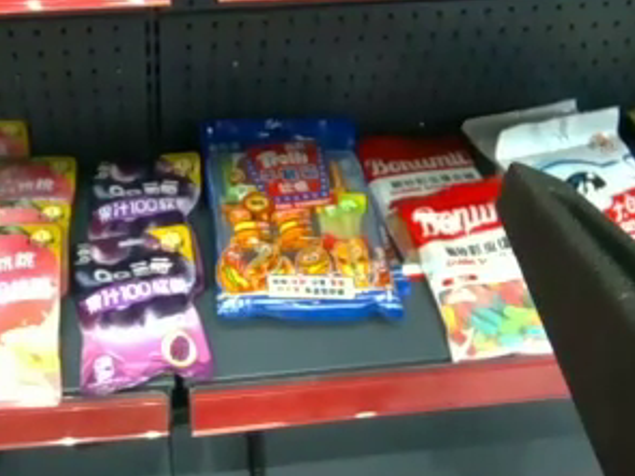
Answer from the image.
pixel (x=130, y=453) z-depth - 0.93m
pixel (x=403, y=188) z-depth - 0.73m
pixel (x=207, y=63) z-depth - 0.71m
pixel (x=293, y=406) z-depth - 0.63m
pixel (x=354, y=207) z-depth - 0.70m
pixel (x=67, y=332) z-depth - 0.60m
